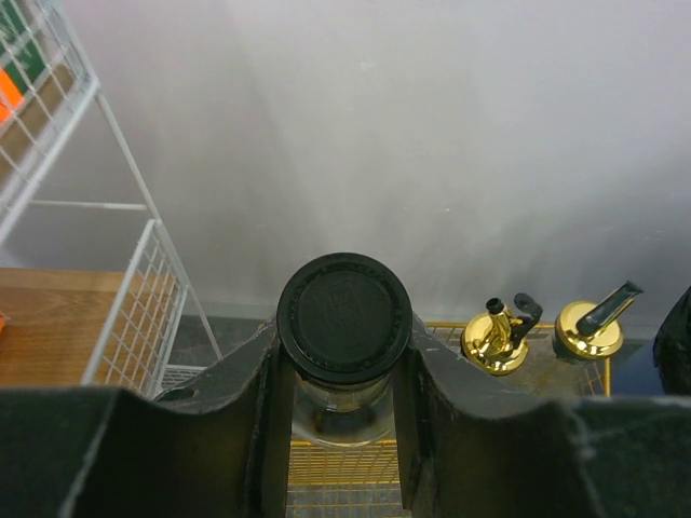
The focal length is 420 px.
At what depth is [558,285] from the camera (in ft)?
1.73

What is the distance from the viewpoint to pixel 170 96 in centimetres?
33.3

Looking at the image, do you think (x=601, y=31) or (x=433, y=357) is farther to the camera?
(x=601, y=31)

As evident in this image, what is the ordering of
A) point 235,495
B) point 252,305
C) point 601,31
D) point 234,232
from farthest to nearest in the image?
point 252,305 > point 234,232 > point 601,31 > point 235,495

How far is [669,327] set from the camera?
0.33 m

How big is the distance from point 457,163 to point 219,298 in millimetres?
361

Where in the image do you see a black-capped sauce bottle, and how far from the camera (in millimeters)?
[343, 316], 97 millimeters

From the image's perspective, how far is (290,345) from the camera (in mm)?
95

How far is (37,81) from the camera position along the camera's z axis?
149 mm

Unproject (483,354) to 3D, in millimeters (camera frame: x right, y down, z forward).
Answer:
(70, 51, 227)

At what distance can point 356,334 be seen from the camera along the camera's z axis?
0.10m

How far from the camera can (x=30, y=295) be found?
11.16 inches

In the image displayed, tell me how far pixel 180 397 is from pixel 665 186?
467 millimetres

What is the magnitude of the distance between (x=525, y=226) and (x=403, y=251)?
13.3 cm

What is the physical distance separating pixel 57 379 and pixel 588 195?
17.92 inches

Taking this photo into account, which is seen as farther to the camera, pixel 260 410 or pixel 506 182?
pixel 506 182

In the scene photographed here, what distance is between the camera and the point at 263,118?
1.136 feet

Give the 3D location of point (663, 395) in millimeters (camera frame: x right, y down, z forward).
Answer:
(239, 104, 321)
